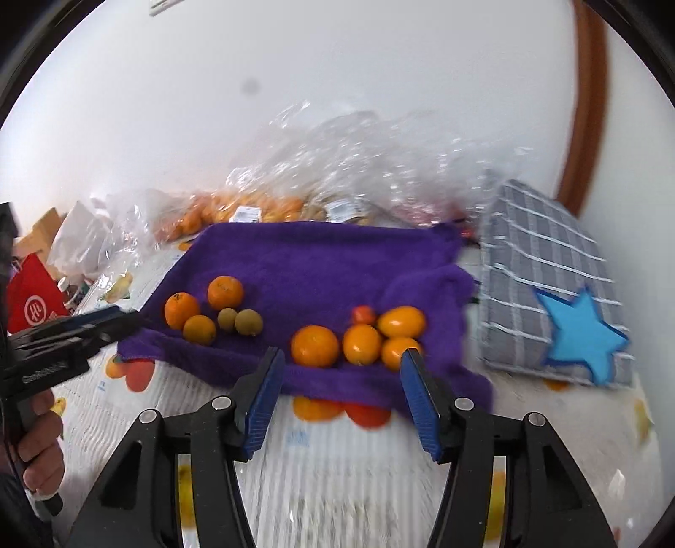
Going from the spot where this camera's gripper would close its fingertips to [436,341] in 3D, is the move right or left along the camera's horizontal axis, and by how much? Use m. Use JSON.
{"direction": "right", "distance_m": 0.081}

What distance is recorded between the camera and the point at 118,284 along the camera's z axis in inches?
12.48

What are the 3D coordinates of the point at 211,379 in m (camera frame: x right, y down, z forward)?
(-0.118, 0.085, 0.205)

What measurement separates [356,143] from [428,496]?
1.483 ft

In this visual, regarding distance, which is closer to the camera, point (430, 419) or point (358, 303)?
point (430, 419)

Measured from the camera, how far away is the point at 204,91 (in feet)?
1.098

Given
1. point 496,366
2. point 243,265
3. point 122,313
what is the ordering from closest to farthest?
point 122,313
point 496,366
point 243,265

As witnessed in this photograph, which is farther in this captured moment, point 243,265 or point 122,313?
point 243,265

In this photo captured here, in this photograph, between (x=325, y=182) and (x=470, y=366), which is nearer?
(x=470, y=366)

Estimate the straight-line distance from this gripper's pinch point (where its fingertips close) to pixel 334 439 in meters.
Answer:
0.097

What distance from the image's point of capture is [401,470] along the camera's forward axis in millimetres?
155

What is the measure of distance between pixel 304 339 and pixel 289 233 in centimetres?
18.4

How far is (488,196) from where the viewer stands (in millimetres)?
281

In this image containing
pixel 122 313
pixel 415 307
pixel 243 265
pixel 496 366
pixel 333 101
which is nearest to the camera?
pixel 122 313

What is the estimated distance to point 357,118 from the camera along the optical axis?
37.1 centimetres

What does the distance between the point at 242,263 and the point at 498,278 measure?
323mm

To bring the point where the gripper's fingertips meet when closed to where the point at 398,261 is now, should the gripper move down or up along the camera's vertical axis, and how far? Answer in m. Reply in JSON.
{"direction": "up", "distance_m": 0.067}

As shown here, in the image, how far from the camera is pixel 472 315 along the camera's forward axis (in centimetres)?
26.5

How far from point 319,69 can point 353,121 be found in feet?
0.376

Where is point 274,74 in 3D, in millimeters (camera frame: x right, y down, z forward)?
(-116, -363, 325)

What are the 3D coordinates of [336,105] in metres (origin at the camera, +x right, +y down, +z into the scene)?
(-0.009, -0.308, 0.366)

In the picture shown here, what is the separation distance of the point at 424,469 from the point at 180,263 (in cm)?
35.5

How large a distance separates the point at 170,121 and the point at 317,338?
20.80 inches

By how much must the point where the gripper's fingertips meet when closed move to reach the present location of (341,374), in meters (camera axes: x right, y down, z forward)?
(-0.001, 0.029, 0.055)

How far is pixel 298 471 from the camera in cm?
15.9

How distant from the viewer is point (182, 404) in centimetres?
19.5

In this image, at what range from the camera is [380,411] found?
0.195 metres
